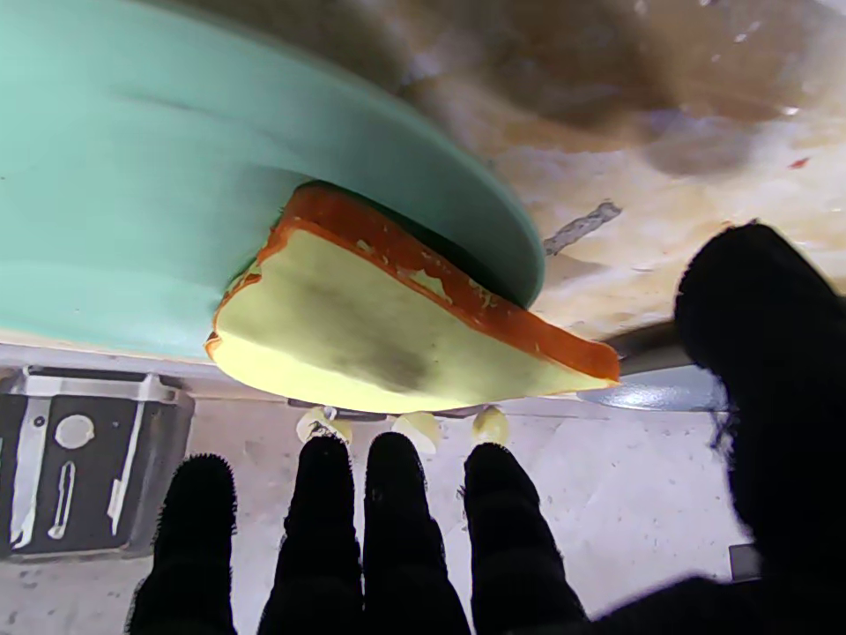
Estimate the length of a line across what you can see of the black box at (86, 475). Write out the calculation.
Real size ≈ 11.3 cm
Edges: (80, 557), (95, 370)
Size in the image = √((95 − 80)² + (557 − 370)²) = 188 px
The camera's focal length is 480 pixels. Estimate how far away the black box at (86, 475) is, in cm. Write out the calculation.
Depth = focal length × real size / size in the image = 480 × 11.3 / 188 = 28.9 cm
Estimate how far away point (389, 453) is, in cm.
12.1
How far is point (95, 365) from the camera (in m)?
0.311
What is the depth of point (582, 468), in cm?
50.7
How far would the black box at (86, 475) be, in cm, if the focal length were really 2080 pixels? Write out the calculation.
Depth = focal length × real size / size in the image = 2080 × 11.3 / 188 = 125.0 cm
